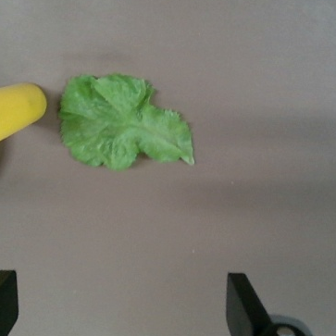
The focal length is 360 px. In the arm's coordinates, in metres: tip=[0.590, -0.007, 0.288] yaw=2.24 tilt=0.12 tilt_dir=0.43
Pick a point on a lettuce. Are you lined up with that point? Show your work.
Lettuce: at (123, 123)
Spot straight below the gripper: (142, 151)
Offset right in the picture ≈ -0.023 m
Offset up in the picture ≈ 0.031 m
Picture right, in the arm's axes = (cos(yaw), sin(yaw)) = (cos(2.24), sin(2.24)) = (-0.620, 0.784)
Picture up, in the arm's axes = (-sin(yaw), cos(yaw)) = (-0.784, -0.620)
Move = offset right × picture right + offset up × picture up = -0.023 × (-0.620, 0.784) + 0.031 × (-0.784, -0.620) = (-0.010, -0.037) m
New position = tip + move = (0.590, -0.007) + (-0.010, -0.037) = (0.580, -0.044) m
Distance to move = √((-0.010)² + (-0.037)²) = 0.038 m
Lined up (within 0.02 m)? 0.038 ≥ 0.02, so no
